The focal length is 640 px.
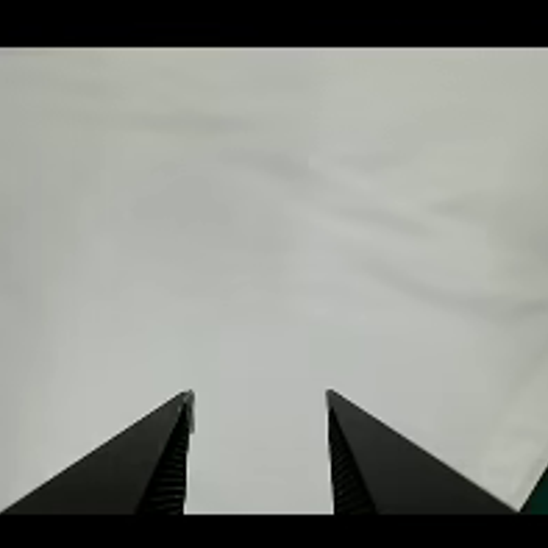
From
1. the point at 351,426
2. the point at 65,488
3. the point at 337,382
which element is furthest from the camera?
the point at 337,382

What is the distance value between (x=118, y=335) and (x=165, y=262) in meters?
0.051

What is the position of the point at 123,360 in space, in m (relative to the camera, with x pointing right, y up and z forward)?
(-0.081, -0.046, 0.335)

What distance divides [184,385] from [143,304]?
4.8 cm

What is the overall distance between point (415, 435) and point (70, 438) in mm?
194

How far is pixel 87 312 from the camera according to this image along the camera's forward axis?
0.335 meters

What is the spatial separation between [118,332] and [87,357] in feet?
0.086

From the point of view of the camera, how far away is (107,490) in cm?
10.7

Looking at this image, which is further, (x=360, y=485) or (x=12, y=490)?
(x=12, y=490)

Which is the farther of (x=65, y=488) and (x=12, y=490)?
(x=12, y=490)

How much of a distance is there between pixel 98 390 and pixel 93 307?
0.049 meters

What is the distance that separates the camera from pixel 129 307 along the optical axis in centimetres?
32.7

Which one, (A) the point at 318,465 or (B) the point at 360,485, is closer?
(B) the point at 360,485

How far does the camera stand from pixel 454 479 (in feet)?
0.393

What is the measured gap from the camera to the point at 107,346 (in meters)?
0.337

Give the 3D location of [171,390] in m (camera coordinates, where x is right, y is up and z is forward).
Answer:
(-0.054, -0.062, 0.332)

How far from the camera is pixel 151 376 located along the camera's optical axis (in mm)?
333

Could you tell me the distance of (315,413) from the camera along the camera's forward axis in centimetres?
31.1

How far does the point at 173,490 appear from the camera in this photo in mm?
141

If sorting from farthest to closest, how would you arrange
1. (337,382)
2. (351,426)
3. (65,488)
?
(337,382)
(351,426)
(65,488)

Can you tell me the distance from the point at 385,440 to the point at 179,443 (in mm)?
45

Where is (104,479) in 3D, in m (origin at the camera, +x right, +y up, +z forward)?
(-0.030, -0.037, 0.111)

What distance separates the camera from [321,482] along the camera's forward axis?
318 millimetres
